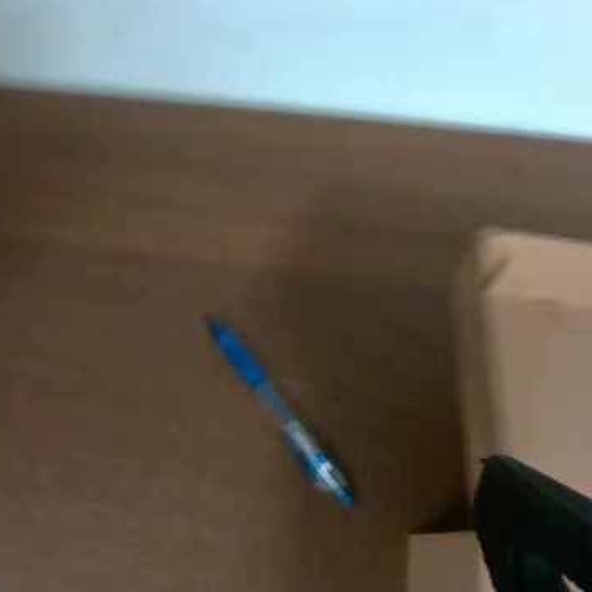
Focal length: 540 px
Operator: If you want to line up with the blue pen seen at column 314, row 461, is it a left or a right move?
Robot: right
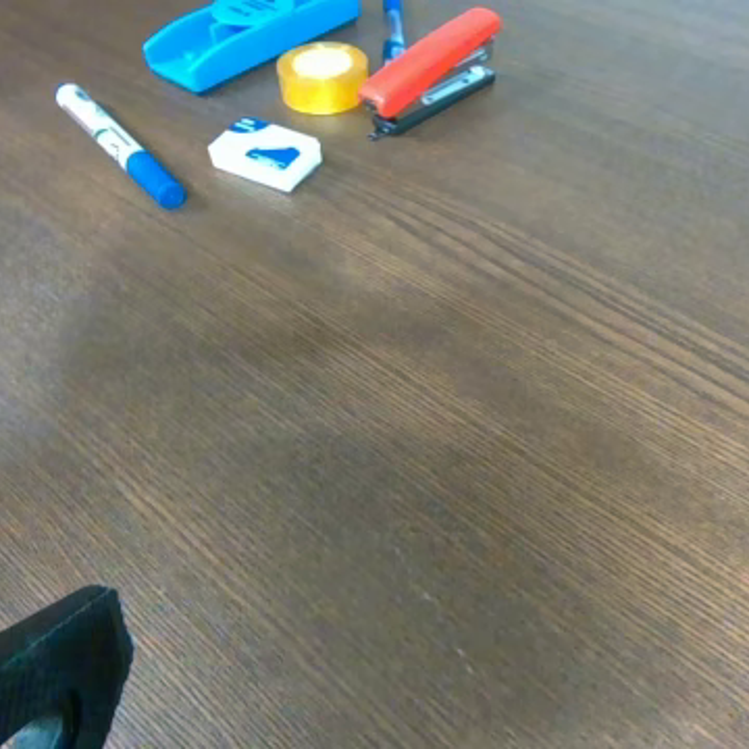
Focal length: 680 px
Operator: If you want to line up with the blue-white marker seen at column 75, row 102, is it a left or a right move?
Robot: left
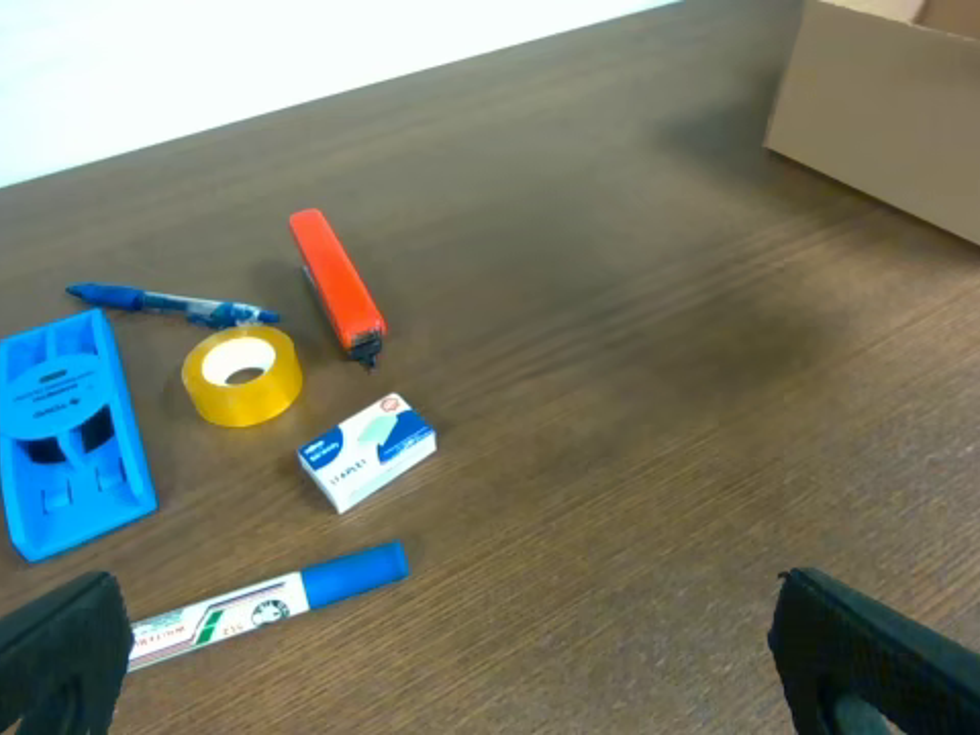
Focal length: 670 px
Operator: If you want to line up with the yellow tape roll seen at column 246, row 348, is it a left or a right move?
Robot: left
